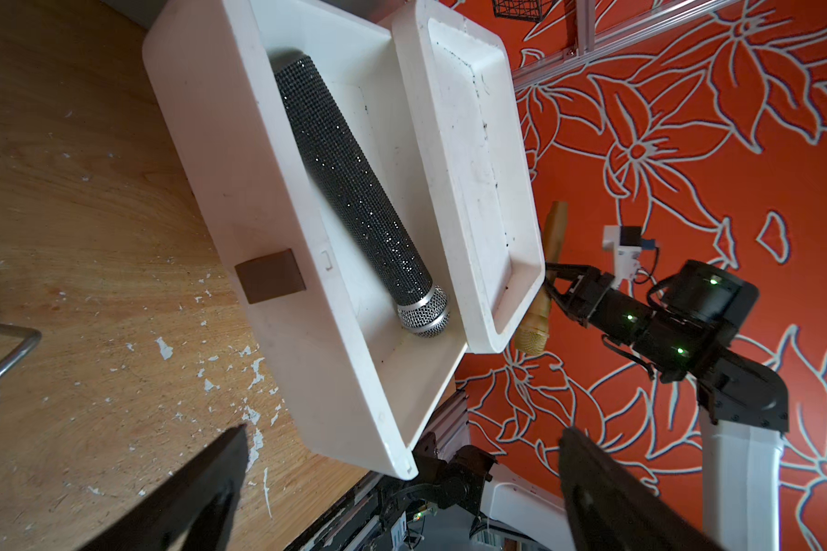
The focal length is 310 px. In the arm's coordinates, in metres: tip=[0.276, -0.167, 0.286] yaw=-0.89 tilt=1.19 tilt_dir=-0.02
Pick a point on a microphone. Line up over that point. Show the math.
Microphone: at (337, 165)
Spot straight below the gripper: (93, 404)
Error right in the picture ≈ 0.041 m
Error up in the picture ≈ 0.147 m
Picture right, in the arm's axes = (cos(yaw), sin(yaw)) = (cos(-0.89), sin(-0.89)) = (0.629, -0.777)
Picture up, in the arm's axes = (-sin(yaw), cos(yaw)) = (0.777, 0.629)
Move = error right × picture right + error up × picture up = 0.041 × (0.629, -0.777) + 0.147 × (0.777, 0.629) = (0.140, 0.061) m
Goal = tip + move = (0.276, -0.167) + (0.140, 0.061) = (0.416, -0.106) m
Length of the move = √(0.140² + 0.061²) = 0.153 m
Lined up before the move (within 0.02 m)? 0.153 ≥ 0.02, so no
